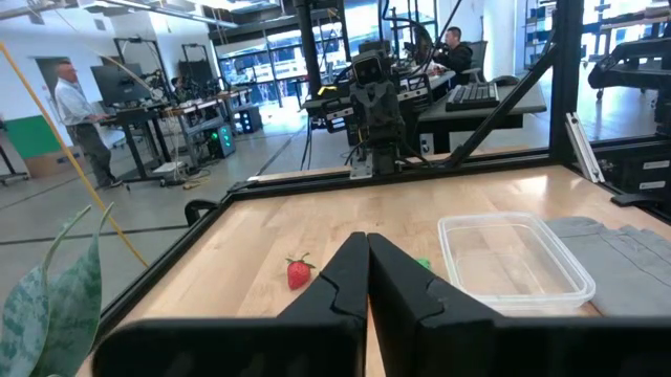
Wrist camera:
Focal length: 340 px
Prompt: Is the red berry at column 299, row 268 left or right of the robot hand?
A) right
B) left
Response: B

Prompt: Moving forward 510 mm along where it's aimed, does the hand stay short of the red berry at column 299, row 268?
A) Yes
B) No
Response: B

